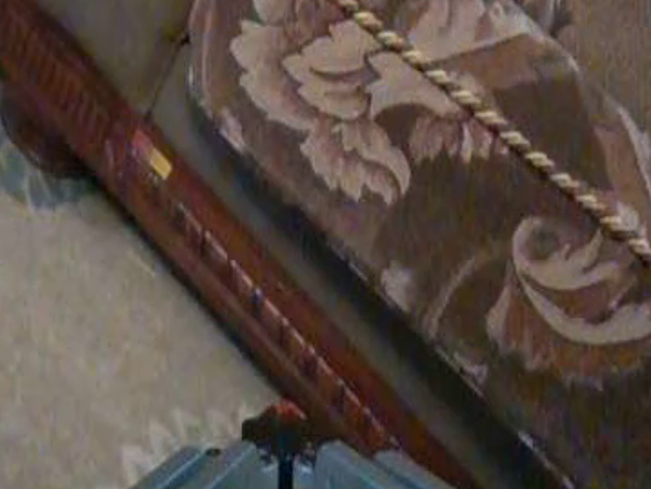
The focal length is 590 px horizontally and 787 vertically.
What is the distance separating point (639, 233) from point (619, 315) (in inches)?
2.07

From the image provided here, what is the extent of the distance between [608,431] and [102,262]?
1.887 feet

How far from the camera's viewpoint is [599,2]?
3.978ft

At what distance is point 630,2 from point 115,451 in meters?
1.133

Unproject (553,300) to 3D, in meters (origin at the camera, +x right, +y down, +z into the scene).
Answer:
(0.190, 0.035, 0.530)

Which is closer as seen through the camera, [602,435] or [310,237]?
[602,435]

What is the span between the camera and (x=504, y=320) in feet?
1.768

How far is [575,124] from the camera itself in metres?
0.530

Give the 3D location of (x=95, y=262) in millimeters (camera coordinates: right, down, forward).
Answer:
(-297, 17, 734)

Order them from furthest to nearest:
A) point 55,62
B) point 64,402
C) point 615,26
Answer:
1. point 615,26
2. point 55,62
3. point 64,402

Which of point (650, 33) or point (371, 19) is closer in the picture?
point (371, 19)

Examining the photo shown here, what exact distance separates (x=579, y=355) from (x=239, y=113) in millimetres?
339

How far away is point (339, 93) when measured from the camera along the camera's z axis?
20.92 inches

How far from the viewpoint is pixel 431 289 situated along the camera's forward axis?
0.546 meters

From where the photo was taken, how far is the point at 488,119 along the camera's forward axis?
0.518 metres

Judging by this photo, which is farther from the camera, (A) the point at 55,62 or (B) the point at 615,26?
(B) the point at 615,26

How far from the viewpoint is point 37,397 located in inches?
22.99

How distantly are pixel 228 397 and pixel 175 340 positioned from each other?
0.282ft

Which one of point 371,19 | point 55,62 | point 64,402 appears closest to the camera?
point 371,19

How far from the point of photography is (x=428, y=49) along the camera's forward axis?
522 millimetres

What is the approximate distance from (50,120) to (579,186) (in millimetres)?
590

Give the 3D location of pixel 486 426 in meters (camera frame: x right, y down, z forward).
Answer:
(0.170, 0.146, 0.664)

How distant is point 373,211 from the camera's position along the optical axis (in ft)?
1.785
